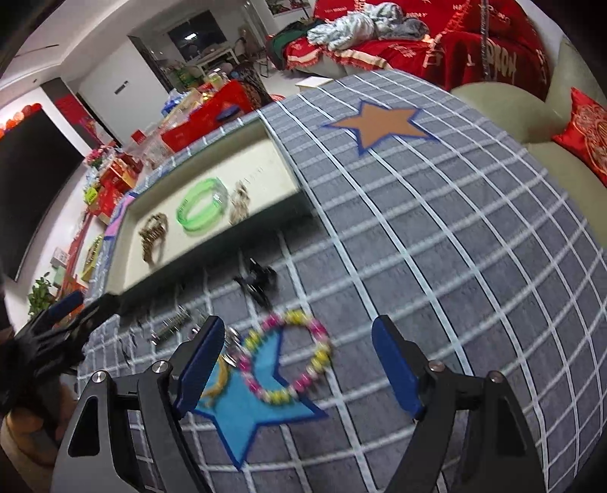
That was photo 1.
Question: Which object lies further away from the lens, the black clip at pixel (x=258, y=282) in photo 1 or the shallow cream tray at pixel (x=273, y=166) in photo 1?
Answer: the shallow cream tray

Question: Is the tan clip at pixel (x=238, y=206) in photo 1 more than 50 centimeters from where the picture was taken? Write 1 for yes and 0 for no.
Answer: 0

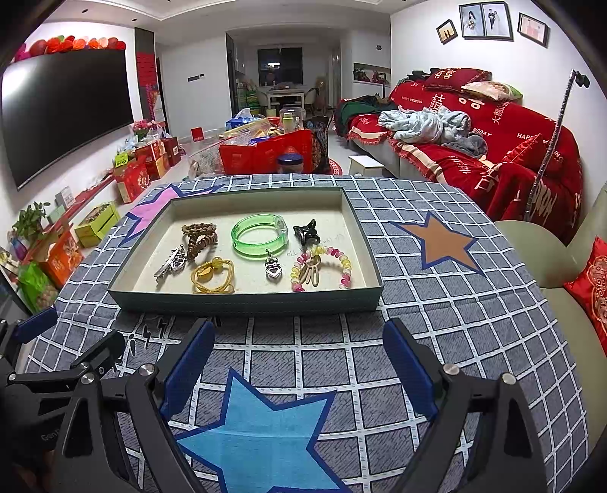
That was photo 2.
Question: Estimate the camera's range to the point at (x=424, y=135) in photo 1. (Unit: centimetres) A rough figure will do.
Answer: 22 centimeters

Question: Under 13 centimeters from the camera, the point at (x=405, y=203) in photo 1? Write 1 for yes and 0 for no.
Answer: 0

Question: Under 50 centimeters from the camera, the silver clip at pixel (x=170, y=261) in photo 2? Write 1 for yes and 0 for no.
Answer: 1

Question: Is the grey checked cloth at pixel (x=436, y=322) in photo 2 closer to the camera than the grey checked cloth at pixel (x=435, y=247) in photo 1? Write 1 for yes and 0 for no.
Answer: 0

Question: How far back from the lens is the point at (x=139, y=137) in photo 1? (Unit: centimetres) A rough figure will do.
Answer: 70 centimeters

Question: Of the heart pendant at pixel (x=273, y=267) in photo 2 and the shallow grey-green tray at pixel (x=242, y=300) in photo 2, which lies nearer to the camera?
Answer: the shallow grey-green tray

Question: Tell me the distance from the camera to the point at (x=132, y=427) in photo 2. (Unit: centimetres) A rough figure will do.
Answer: 12 centimeters

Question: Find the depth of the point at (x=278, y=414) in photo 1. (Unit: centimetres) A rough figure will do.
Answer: 14 centimeters

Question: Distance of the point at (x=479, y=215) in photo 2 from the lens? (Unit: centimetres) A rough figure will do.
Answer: 36 centimeters

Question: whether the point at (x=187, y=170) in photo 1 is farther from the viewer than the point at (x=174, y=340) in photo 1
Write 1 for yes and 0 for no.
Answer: 1

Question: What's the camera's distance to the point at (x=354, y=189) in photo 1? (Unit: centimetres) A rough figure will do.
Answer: 21 centimeters

